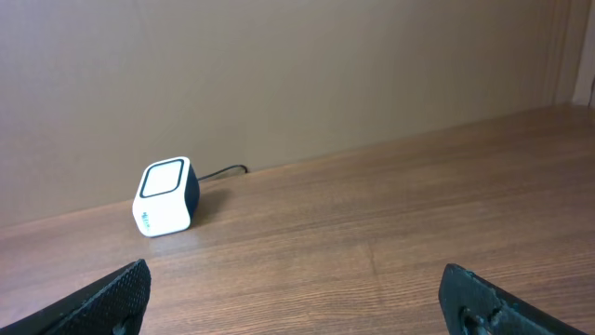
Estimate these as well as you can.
Where does the point located at (166, 196) sit laterally compared with the fingertips? I need it in inches. Answer in JSON. Count right as positive.
=> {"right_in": -8.2}
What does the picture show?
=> A small white boxy device with a dark top and a black cable sits on a wooden surface against a plain wall, with dark gripper fingers at the lower corners.
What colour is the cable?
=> Black
In gripper-forward terms, how far away is the point located at (166, 196) from the tips? I need it in inches. Answer in JSON.
=> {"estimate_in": 13.6}
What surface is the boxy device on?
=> A brown wooden surface
